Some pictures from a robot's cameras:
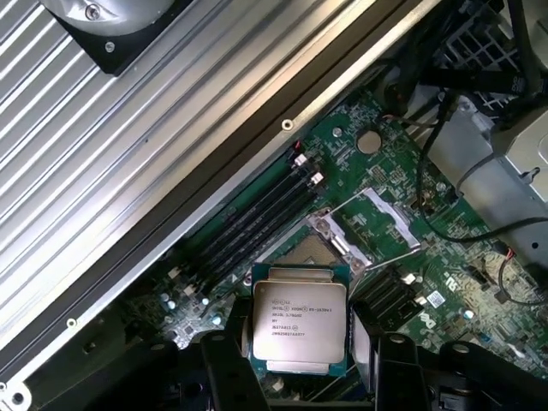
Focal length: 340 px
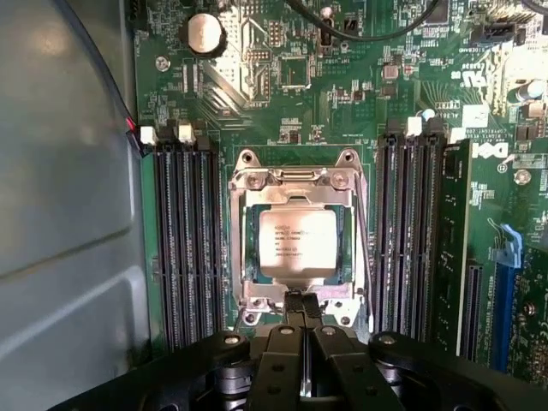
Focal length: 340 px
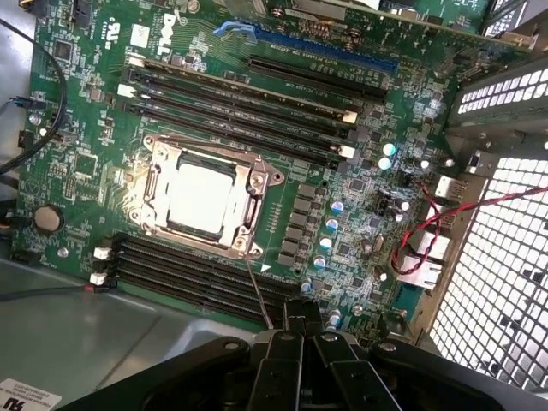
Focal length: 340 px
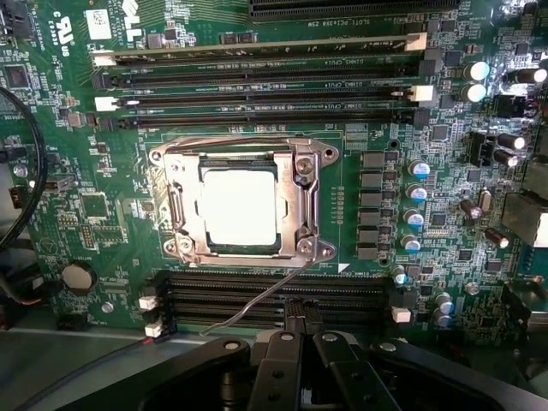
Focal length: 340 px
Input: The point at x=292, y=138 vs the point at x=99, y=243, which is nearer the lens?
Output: the point at x=292, y=138
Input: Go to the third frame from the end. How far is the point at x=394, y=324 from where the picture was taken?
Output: 19.5 cm
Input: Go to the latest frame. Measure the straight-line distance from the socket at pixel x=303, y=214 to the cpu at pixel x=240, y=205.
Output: 3.4 cm
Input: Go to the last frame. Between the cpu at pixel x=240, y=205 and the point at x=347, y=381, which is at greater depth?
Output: the cpu at pixel x=240, y=205
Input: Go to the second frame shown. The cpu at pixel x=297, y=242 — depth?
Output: 18.7 cm
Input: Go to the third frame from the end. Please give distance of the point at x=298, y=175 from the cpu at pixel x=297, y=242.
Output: 3.6 cm
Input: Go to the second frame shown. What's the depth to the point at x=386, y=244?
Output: 18.9 cm
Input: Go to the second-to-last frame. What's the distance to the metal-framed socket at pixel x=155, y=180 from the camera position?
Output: 23.9 cm
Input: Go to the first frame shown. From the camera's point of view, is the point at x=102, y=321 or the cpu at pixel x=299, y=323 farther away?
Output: the point at x=102, y=321
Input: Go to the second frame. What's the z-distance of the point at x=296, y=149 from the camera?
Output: 18.9 cm
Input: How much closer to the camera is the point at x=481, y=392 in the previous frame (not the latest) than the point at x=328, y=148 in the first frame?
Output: 22.0 cm
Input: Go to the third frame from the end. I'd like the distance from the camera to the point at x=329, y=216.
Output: 18.4 cm
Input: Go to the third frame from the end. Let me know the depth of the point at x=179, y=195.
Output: 19.2 cm
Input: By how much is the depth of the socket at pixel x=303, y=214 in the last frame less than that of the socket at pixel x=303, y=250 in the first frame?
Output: 11.8 cm
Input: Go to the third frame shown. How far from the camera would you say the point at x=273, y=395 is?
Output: 7.4 cm
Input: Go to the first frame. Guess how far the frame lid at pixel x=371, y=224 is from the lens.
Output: 29.9 cm
